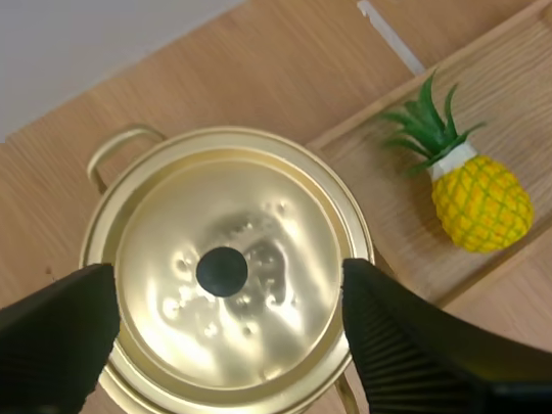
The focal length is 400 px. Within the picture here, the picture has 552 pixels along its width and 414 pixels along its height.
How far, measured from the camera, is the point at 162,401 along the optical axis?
0.735 feet

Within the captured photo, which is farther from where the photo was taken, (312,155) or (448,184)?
(448,184)

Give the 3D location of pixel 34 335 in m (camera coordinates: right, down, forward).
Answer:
(-0.049, 0.026, 0.081)

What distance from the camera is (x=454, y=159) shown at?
0.874 feet

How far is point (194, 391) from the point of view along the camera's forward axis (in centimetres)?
22.6

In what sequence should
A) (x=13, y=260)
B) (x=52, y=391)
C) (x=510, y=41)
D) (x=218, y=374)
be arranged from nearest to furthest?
(x=52, y=391) → (x=218, y=374) → (x=13, y=260) → (x=510, y=41)

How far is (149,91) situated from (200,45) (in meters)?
0.061

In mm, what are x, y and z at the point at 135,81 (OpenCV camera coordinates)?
(-120, -108, 335)

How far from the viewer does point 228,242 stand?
0.236 metres

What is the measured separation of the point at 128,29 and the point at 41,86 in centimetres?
8.0

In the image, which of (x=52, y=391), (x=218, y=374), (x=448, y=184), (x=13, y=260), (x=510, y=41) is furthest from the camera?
(x=510, y=41)

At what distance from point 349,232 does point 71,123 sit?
247 mm

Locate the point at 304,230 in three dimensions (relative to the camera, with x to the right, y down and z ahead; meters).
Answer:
(0.017, 0.014, 0.240)

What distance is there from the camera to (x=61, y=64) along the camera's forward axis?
0.293m

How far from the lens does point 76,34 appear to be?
0.276 metres

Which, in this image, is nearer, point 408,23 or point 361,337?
point 361,337

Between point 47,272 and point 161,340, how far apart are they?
0.134 meters

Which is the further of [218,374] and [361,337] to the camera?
[218,374]

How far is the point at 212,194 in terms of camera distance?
0.805 ft

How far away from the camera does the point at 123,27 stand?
0.295 m

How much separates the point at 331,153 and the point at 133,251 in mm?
167

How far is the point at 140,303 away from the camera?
232 mm

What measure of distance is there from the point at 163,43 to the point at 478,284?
12.58 inches
